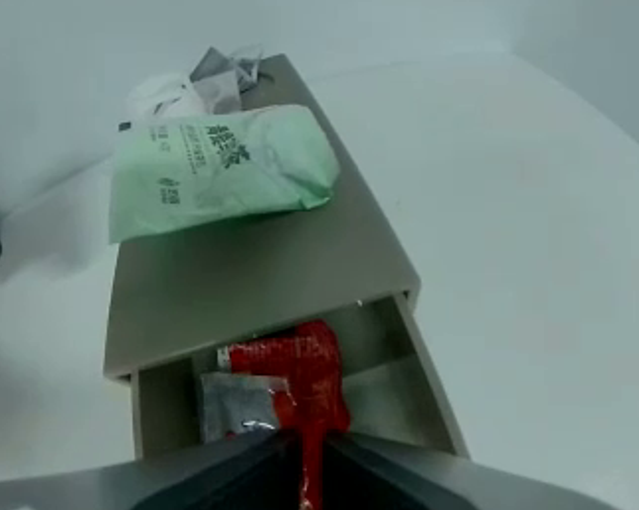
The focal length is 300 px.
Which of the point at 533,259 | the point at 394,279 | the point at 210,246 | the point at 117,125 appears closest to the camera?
the point at 394,279

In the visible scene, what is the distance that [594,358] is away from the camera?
124mm

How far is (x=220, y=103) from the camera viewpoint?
0.530 feet

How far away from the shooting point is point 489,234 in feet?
0.597

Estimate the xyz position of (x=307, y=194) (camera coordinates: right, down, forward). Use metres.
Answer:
(-0.005, -0.025, 0.122)

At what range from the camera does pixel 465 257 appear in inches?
6.89

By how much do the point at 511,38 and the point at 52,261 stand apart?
634 millimetres

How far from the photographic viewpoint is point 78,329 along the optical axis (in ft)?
0.648

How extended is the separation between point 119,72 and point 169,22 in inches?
3.16

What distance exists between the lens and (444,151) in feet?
0.775

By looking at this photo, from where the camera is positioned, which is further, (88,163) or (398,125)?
(88,163)

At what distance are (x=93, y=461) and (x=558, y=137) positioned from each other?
449 millimetres

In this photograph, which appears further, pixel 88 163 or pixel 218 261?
pixel 88 163

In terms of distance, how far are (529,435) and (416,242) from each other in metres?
0.129

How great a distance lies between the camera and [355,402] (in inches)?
5.23

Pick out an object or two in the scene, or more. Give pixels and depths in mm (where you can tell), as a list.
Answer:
- silver packet [232, 404]
- red packet [301, 376]: 115 mm

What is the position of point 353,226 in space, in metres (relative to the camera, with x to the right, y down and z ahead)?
(0.013, -0.011, 0.114)

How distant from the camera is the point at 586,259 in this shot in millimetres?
158
